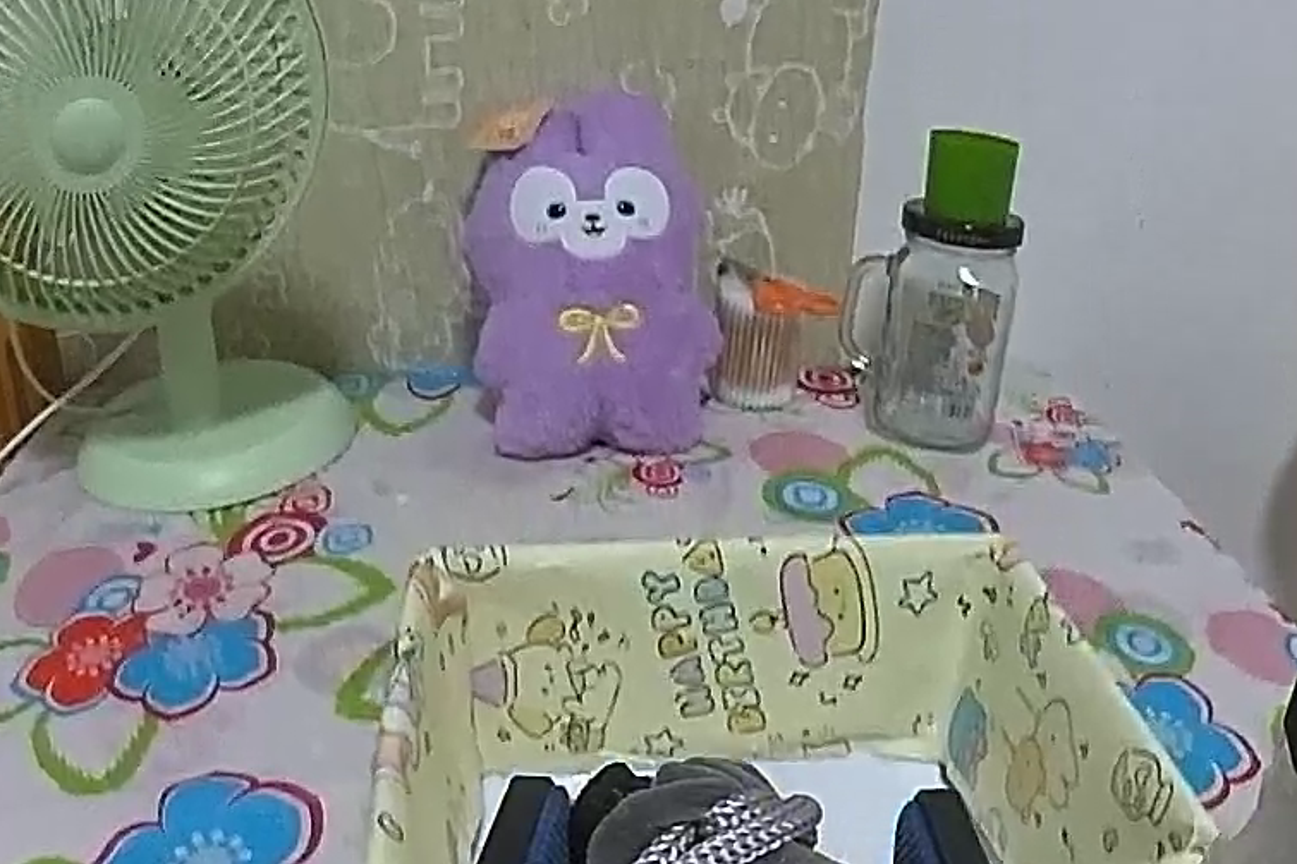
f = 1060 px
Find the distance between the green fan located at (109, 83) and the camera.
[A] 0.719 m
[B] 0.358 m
B
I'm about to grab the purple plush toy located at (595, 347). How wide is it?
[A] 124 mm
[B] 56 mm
A
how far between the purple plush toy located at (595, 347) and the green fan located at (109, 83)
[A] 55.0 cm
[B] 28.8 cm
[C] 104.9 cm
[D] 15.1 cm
B
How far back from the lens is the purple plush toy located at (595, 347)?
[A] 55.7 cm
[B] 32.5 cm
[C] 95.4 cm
A
